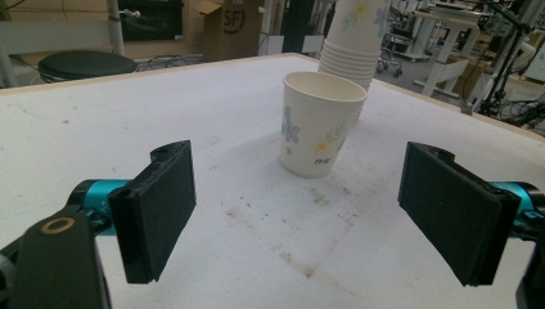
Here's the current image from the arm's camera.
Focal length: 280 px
In real life, the cup located at x=312, y=125 is about 9.9 cm long.
The real width of the cup located at x=312, y=125 is roughly 5.8 cm.
From the lens, the cup located at x=312, y=125 is about 22.5 cm away.
